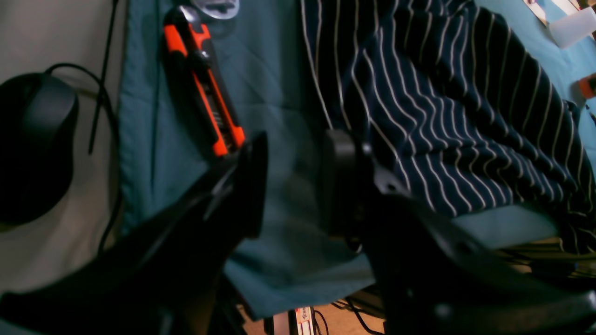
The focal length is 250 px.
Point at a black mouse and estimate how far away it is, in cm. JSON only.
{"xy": [33, 144], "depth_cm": 16.2}
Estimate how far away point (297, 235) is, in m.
0.247
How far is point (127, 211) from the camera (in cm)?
19.0
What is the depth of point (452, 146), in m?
0.349
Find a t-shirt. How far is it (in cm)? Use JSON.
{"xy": [465, 116], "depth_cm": 38.1}
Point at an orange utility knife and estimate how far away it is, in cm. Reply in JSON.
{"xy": [200, 79], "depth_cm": 23.1}
